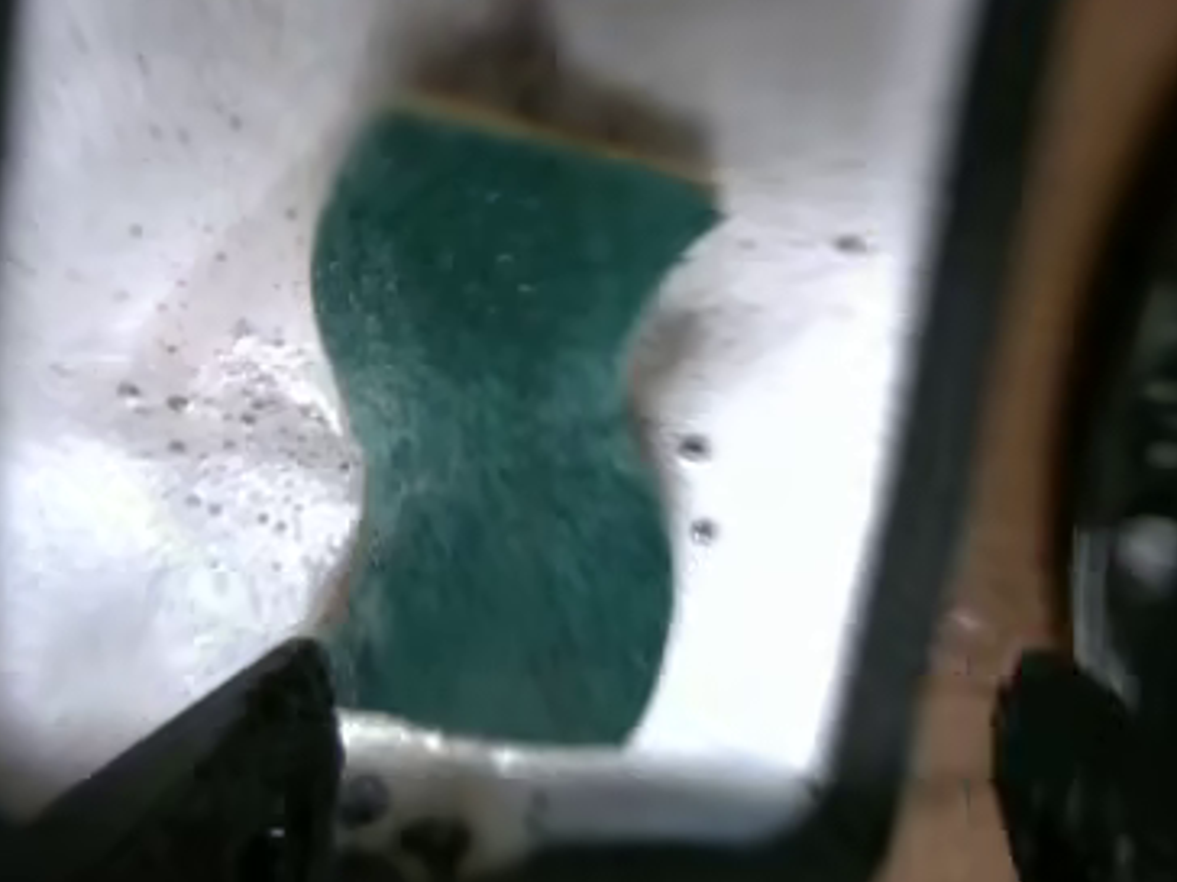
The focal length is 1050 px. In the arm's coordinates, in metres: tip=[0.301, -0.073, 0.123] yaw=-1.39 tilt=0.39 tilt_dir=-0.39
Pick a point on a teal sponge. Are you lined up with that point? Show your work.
Teal sponge: at (515, 405)
Spot straight below the gripper: (541, 438)
Gap right in the picture ≈ -0.004 m
Gap up in the picture ≈ 0.006 m
Picture right, in the arm's axes = (cos(yaw), sin(yaw)) = (cos(-1.39), sin(-1.39)) = (0.180, -0.984)
Picture up, in the arm's axes = (-sin(yaw), cos(yaw)) = (0.984, 0.180)
Move = gap right × picture right + gap up × picture up = -0.004 × (0.180, -0.984) + 0.006 × (0.984, 0.180) = (0.005, 0.005) m
Target = tip + move = (0.301, -0.073) + (0.005, 0.005) = (0.306, -0.068) m
Distance to move = √(0.005² + 0.005²) = 0.007 m
Lined up (within 0.02 m)? 0.007 < 0.02, so yes
